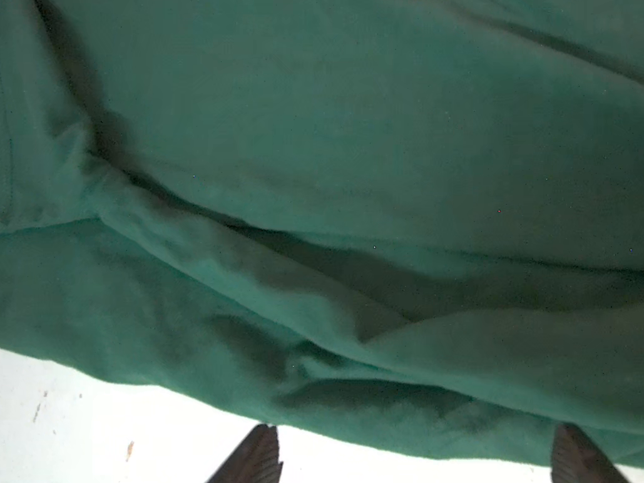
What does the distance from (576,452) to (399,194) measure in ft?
0.416

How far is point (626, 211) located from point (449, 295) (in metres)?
0.079

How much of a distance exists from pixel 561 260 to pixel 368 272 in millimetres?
84

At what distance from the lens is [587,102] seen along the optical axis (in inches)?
5.86

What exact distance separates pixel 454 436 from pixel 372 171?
110mm

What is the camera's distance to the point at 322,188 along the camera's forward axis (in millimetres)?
206

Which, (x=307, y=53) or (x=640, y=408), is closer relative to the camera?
(x=640, y=408)

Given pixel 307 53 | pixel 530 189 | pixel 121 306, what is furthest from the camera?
pixel 121 306

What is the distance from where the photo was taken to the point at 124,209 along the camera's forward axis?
0.239 metres

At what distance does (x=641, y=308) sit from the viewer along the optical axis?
0.127 m

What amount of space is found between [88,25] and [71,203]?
0.370ft

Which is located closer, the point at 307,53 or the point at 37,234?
the point at 307,53

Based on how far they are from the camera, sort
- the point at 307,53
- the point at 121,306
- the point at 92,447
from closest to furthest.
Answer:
the point at 307,53
the point at 121,306
the point at 92,447

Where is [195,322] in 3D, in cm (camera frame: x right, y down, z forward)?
(-5.6, 3.5, 22.1)

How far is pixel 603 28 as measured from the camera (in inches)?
5.99

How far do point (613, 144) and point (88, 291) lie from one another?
263 millimetres

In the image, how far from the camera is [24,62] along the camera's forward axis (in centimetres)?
28.9

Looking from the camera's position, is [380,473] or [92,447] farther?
[92,447]

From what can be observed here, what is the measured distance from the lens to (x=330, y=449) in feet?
0.664

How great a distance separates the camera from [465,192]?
17.4cm

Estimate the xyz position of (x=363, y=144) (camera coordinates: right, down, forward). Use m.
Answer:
(0.021, -0.043, 0.198)

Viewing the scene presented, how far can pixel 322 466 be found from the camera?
0.668ft

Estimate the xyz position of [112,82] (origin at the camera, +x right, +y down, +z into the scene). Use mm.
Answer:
(-119, -90, 277)
